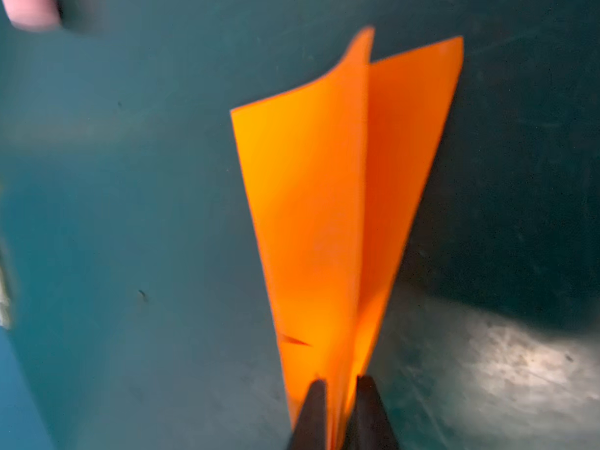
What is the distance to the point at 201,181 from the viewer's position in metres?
0.18

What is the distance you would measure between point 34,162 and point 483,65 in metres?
0.38

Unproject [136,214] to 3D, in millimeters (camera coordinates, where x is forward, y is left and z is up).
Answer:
(229, 106, 7)

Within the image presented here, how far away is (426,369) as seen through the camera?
124 millimetres

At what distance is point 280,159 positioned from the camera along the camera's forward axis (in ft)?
0.45

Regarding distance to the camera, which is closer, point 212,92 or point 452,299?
point 452,299

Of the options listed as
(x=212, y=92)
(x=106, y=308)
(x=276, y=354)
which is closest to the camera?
(x=212, y=92)

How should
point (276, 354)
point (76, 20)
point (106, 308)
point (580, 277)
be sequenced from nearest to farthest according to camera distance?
point (580, 277) < point (276, 354) < point (76, 20) < point (106, 308)

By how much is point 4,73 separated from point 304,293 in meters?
0.34

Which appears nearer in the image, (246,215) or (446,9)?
(446,9)

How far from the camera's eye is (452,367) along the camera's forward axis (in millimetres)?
117

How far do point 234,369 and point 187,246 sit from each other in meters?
0.07

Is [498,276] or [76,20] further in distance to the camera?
[76,20]

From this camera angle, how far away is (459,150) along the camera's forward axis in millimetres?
97

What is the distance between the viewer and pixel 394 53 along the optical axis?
0.332 ft

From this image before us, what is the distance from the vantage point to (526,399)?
0.340ft

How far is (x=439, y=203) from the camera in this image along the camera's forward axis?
0.344ft

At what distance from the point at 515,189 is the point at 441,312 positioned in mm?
47

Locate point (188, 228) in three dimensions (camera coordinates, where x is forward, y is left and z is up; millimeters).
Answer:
(196, 63, -1)

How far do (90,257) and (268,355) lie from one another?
0.650 feet

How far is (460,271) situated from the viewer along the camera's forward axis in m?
0.11

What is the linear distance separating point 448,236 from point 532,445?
72 millimetres

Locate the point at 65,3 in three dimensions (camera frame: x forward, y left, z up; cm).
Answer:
(21.6, 14.6, 13.0)
